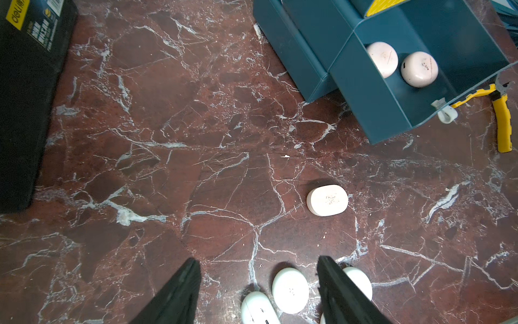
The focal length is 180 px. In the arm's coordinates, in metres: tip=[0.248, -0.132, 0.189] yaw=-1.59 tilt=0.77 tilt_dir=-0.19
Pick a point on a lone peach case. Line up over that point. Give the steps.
Lone peach case: at (327, 200)
Spot straight below the gripper: (238, 234)
Gap right in the picture ≈ 0.126 m
Gap up in the picture ≈ 0.044 m
Picture right, in the arm's axes = (cos(yaw), sin(yaw)) = (cos(-1.59), sin(-1.59)) = (-0.019, -1.000)
Picture up, in the arm's axes = (-sin(yaw), cos(yaw)) = (1.000, -0.019)
Move = gap right × picture right + gap up × picture up = 0.126 × (-0.019, -1.000) + 0.044 × (1.000, -0.019) = (0.042, -0.127) m
Target = tip + move = (0.248, -0.132) + (0.042, -0.127) = (0.290, -0.259) m
Length of the move = √(0.042² + (-0.127)²) = 0.134 m
Lined up already (within 0.02 m)? 0.134 ≥ 0.02, so no
